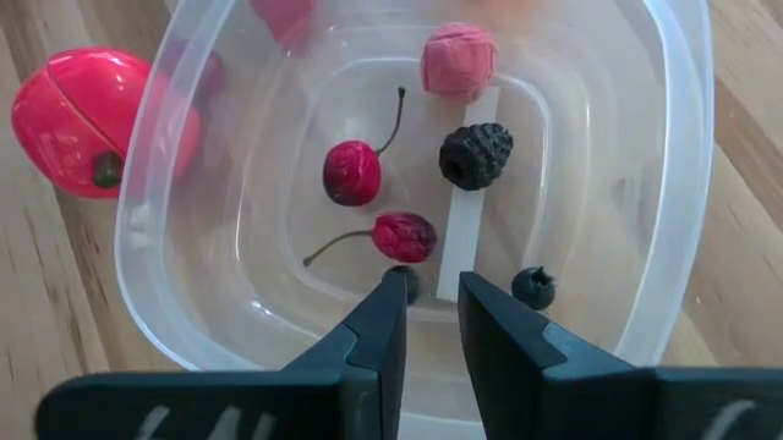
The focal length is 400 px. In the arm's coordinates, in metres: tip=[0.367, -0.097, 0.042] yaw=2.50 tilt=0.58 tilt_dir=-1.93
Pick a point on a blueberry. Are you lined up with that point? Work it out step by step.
Blueberry: pixel (534, 287)
Where the gripper would land: (450, 293)
Error right in the picture ≈ 0.030 m
Error up in the picture ≈ 0.002 m
Picture right, in the arm's axes = (cos(yaw), sin(yaw)) = (cos(2.50), sin(2.50)) = (-0.801, 0.598)
Picture up, in the arm's axes = (-sin(yaw), cos(yaw)) = (-0.598, -0.801)
Move = error right * picture right + error up * picture up = 0.030 * (-0.801, 0.598) + 0.002 * (-0.598, -0.801) = (-0.025, 0.016) m
New position = tip + move = (0.367, -0.097) + (-0.025, 0.016) = (0.342, -0.081) m
Distance to move = sqrt((-0.025)^2 + 0.016^2) = 0.030 m
Lined up (within 0.02 m)? 0.030 >= 0.02, so no
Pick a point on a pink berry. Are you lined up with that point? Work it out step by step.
Pink berry: pixel (459, 61)
Where the gripper would land: (450, 293)
Error right in the picture ≈ 0.006 m
Error up in the picture ≈ 0.082 m
Picture right, in the arm's axes = (cos(yaw), sin(yaw)) = (cos(2.50), sin(2.50)) = (-0.801, 0.598)
Picture up, in the arm's axes = (-sin(yaw), cos(yaw)) = (-0.598, -0.801)
Move = error right * picture right + error up * picture up = 0.006 * (-0.801, 0.598) + 0.082 * (-0.598, -0.801) = (-0.054, -0.062) m
New position = tip + move = (0.367, -0.097) + (-0.054, -0.062) = (0.313, -0.159) m
Distance to move = sqrt((-0.054)^2 + (-0.062)^2) = 0.082 m
Lined up (within 0.02 m)? 0.082 >= 0.02, so no
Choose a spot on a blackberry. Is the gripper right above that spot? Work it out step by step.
Blackberry: pixel (475, 155)
Where the gripper would land: (450, 293)
Error right in the picture ≈ 0.010 m
Error up in the picture ≈ 0.046 m
Picture right, in the arm's axes = (cos(yaw), sin(yaw)) = (cos(2.50), sin(2.50)) = (-0.801, 0.598)
Picture up, in the arm's axes = (-sin(yaw), cos(yaw)) = (-0.598, -0.801)
Move = error right * picture right + error up * picture up = 0.010 * (-0.801, 0.598) + 0.046 * (-0.598, -0.801) = (-0.036, -0.031) m
New position = tip + move = (0.367, -0.097) + (-0.036, -0.031) = (0.331, -0.128) m
Distance to move = sqrt((-0.036)^2 + (-0.031)^2) = 0.048 m
Lined up (within 0.02 m)? 0.048 >= 0.02, so no
